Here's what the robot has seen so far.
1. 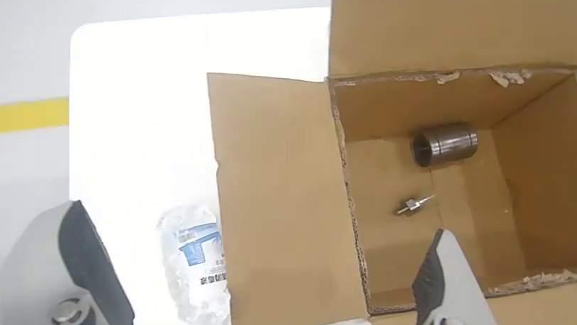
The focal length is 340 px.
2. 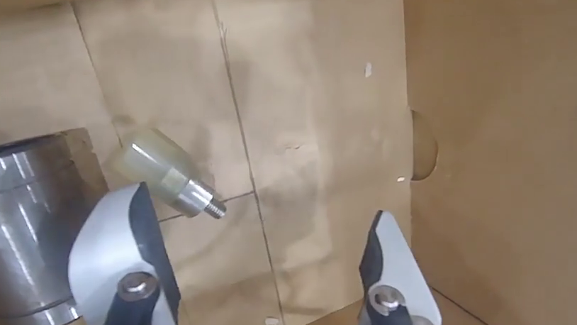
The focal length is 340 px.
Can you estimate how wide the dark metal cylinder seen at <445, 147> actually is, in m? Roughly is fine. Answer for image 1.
0.05
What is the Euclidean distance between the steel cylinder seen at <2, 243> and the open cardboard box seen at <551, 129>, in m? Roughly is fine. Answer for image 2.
0.22
